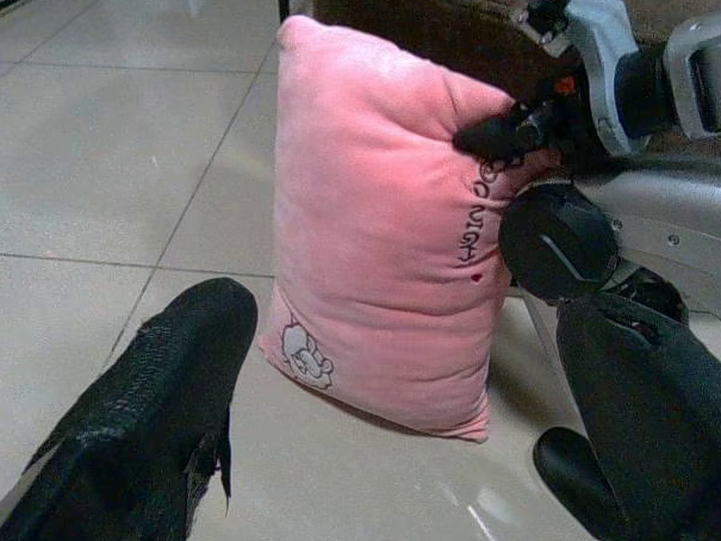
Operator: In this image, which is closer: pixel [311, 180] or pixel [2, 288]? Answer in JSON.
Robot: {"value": "pixel [311, 180]"}
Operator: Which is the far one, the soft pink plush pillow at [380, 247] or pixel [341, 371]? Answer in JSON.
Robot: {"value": "pixel [341, 371]"}
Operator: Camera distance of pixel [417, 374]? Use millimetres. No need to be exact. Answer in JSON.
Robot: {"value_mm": 491}
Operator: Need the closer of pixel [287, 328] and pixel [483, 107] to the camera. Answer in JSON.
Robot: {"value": "pixel [483, 107]"}
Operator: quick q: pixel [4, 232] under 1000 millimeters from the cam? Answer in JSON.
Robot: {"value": true}
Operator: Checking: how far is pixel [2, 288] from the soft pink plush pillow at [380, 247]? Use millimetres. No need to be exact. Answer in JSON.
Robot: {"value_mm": 595}
